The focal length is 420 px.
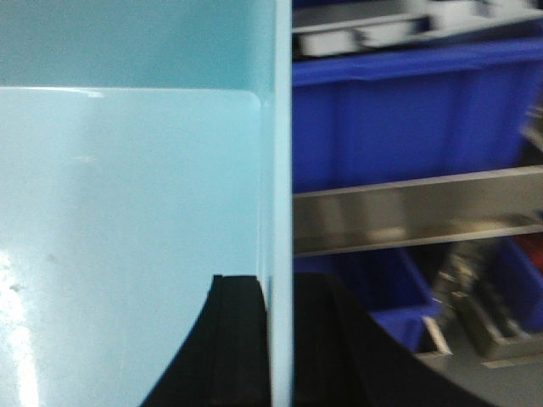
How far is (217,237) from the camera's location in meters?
0.197

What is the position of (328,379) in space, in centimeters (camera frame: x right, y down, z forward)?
(1.0, 3.3, 7.4)

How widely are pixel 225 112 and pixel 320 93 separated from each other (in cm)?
23.1

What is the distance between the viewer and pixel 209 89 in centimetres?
22.1

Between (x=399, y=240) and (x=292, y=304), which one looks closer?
(x=292, y=304)

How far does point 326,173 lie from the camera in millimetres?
499

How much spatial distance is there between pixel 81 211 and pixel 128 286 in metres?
0.043

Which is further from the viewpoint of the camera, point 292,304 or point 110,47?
point 110,47

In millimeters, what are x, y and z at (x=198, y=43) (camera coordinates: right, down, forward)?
(-35, -71, 206)

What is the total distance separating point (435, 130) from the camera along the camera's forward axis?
467 millimetres

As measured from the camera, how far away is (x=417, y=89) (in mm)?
430

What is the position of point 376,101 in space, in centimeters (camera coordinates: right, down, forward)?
(10.9, -9.2, 43.7)

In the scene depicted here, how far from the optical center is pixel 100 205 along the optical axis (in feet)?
0.658

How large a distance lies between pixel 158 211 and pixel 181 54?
79 mm

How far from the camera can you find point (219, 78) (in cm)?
21.7

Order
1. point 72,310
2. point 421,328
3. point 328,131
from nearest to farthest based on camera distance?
1. point 72,310
2. point 328,131
3. point 421,328

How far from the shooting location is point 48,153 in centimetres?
20.6

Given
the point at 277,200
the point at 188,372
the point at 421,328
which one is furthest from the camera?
the point at 421,328

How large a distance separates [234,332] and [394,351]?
31 mm

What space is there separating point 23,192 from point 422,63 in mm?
349

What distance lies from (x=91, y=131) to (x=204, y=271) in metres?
0.091

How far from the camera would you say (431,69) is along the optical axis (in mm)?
404

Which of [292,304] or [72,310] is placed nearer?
[292,304]
